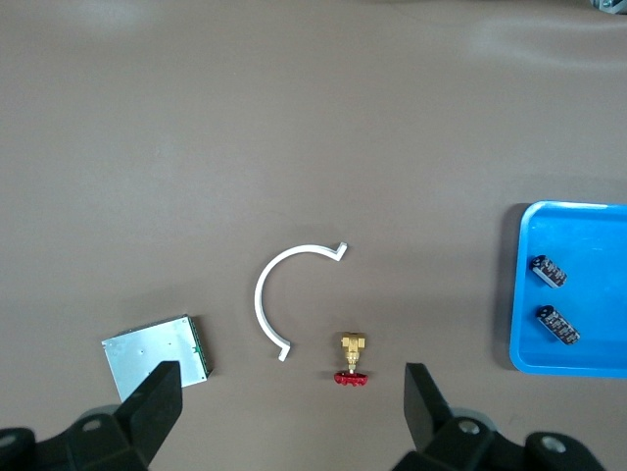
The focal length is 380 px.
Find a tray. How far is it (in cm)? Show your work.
Position in the image: (579, 294)
Opposite edges: (566, 375), (574, 202)
Span in the image = sqrt((574 - 566)**2 + (375 - 202)**2) = 173 px
Actual span ~ 26.2 cm
Depth = focal length * actual span / span in the image = 380 * 26.2 / 173 = 57.5 cm
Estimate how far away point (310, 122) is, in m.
0.573
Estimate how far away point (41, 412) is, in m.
0.582
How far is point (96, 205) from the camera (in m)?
0.570
